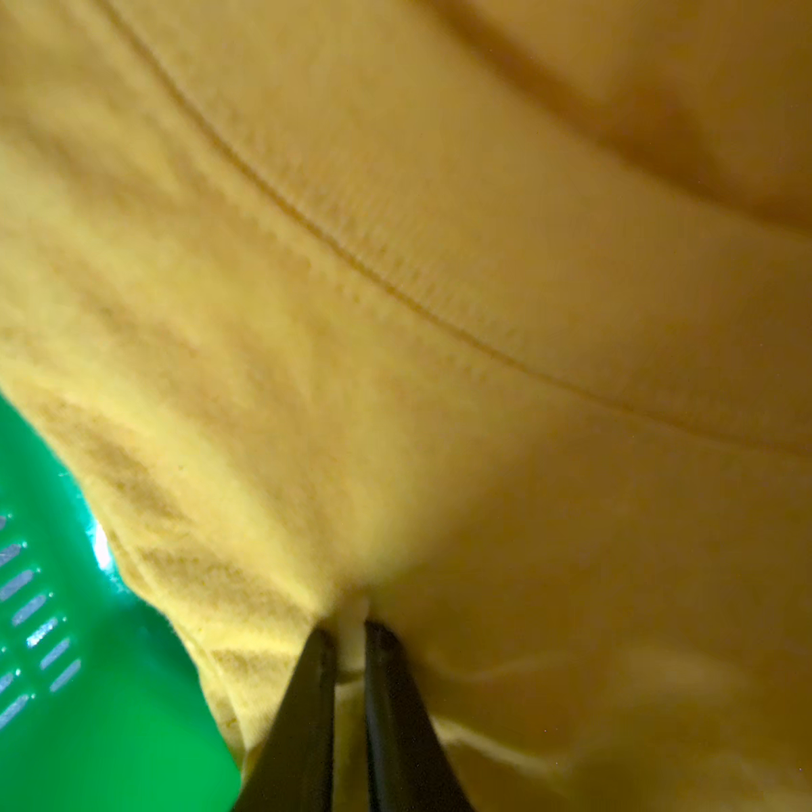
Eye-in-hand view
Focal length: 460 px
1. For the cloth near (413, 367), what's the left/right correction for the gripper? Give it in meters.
0.01 m to the right
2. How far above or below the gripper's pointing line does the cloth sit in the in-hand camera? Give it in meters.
0.06 m up
